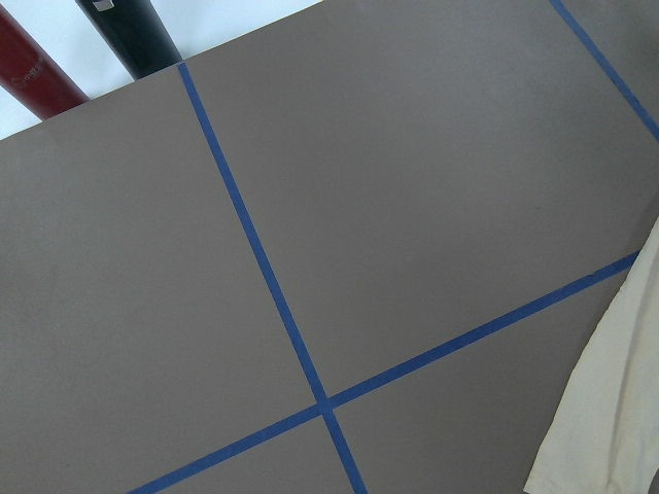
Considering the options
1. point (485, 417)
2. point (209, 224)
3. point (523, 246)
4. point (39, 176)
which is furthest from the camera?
point (39, 176)

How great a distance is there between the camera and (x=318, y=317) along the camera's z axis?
442 millimetres

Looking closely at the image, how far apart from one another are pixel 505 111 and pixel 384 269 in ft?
0.676

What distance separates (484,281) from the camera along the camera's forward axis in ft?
1.441

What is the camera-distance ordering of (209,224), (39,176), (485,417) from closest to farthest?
(485,417) < (209,224) < (39,176)

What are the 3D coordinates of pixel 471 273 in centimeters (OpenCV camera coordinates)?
(13.0, 2.2, 44.2)

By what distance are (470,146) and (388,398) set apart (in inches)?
10.11

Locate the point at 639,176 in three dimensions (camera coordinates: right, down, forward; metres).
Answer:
(0.296, -0.070, 0.455)

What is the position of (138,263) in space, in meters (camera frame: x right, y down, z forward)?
(-0.188, 0.014, 0.471)

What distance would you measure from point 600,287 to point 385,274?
7.57 inches

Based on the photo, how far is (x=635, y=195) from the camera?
450 mm

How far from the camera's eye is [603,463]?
1.263 feet

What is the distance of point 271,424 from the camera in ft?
1.373

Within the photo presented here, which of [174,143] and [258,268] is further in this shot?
[174,143]

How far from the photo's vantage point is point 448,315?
0.433 meters

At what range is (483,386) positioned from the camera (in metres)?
0.413

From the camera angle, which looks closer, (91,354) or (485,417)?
(485,417)

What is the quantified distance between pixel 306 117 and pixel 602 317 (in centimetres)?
34.0

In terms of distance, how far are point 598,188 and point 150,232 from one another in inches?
17.23

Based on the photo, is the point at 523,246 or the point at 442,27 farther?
the point at 442,27

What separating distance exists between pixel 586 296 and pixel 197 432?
0.366 metres

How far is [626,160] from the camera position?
0.461 meters

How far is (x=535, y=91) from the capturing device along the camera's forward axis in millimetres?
490
